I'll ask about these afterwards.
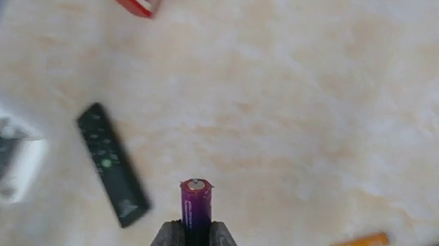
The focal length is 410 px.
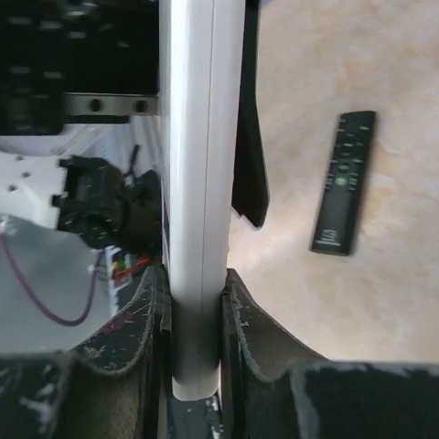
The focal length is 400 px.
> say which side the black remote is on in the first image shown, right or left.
left
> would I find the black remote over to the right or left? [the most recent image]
right
